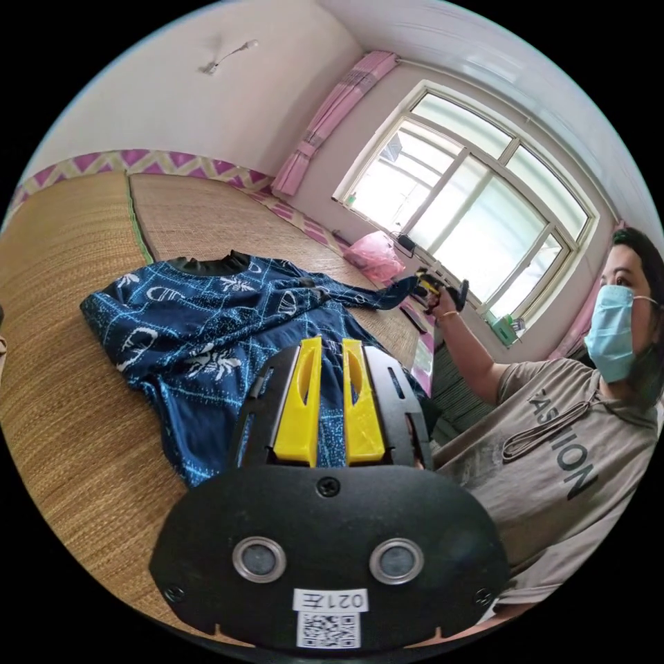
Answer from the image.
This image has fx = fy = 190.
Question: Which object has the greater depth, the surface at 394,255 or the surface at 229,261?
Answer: The surface at 394,255

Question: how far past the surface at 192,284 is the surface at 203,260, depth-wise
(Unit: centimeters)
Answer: 7.7 cm

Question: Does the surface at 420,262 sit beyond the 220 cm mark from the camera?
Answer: No

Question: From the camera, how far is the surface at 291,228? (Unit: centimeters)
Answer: 97.8 cm

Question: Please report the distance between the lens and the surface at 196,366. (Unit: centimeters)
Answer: 21.5 cm

